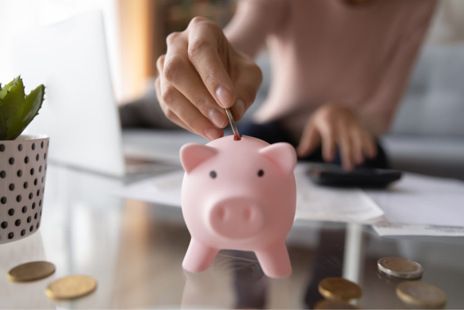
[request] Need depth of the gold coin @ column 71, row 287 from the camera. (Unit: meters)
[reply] 0.227
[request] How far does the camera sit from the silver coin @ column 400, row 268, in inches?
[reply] 9.9
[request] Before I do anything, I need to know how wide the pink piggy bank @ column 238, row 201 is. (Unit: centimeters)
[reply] 5.8
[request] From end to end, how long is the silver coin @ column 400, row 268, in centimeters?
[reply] 2.5
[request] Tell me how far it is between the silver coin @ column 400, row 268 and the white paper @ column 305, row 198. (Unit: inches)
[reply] 5.7
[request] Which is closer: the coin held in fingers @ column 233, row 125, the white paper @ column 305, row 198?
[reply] coin held in fingers
